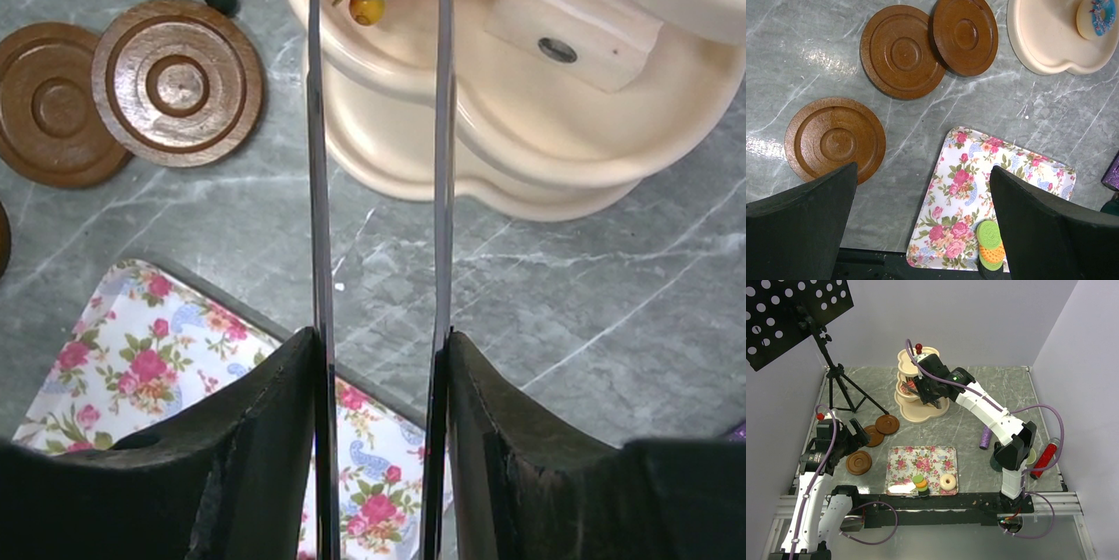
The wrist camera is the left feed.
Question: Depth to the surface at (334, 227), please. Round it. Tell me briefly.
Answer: 39 centimeters, roughly.

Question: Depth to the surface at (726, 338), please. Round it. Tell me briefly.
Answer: 39 centimeters, roughly.

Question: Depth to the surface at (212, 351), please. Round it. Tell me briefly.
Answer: 41 centimeters, roughly.

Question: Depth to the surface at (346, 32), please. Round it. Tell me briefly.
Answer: 23 centimeters, roughly.

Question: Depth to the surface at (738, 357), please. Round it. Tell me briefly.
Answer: 39 centimeters, roughly.

